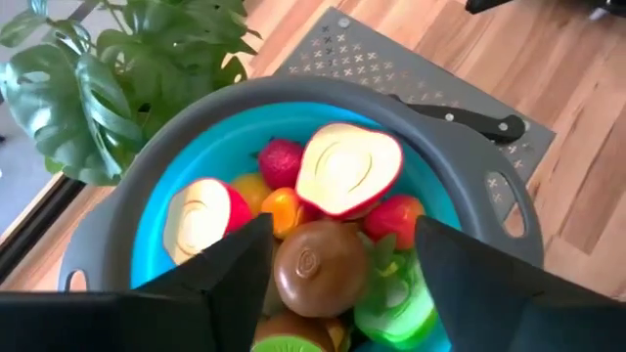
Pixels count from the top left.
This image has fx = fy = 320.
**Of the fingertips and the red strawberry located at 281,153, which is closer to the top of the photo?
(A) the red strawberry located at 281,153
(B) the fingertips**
A

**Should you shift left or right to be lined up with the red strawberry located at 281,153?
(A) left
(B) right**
A

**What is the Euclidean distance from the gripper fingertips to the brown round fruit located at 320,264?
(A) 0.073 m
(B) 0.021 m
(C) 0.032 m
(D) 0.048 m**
D

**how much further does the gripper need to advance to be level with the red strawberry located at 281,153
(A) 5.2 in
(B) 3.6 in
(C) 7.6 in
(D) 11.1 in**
B

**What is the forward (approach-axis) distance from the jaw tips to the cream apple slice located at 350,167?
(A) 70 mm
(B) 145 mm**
A

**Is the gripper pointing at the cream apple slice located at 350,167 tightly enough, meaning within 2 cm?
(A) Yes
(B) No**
A

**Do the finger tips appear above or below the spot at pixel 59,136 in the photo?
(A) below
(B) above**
A

